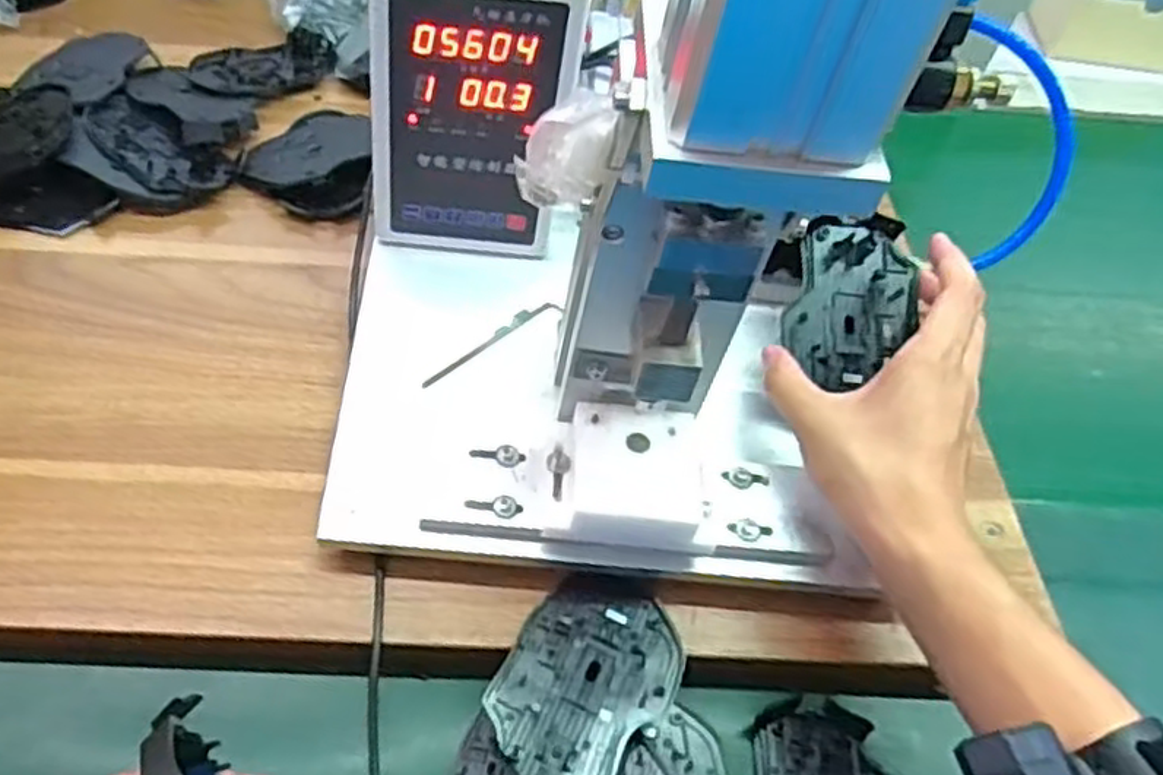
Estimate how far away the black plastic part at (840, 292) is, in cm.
49.5
